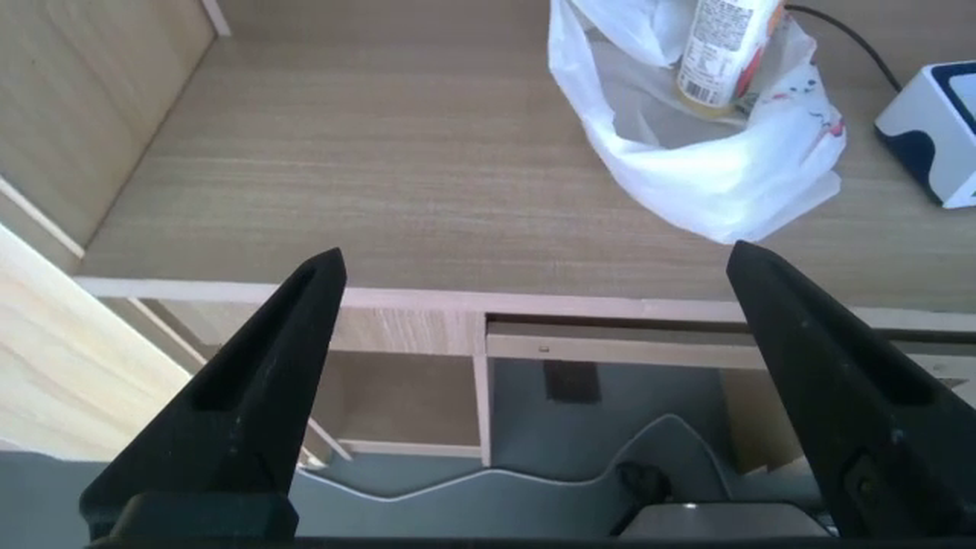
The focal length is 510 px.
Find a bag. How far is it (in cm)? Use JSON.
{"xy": [729, 174], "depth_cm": 33.0}
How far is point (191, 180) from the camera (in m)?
0.431
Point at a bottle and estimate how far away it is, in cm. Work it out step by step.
Location: (734, 25)
Edges: (688, 42), (760, 63)
Span in the image = √((760 − 688)² + (63 − 42)²) = 75 px
Actual span ≈ 6.4 cm
Distance from the camera = focal length × actual span / span in the image = 510 × 6.4 / 75 = 43.5 cm
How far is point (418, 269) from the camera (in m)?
0.381
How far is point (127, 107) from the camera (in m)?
0.430
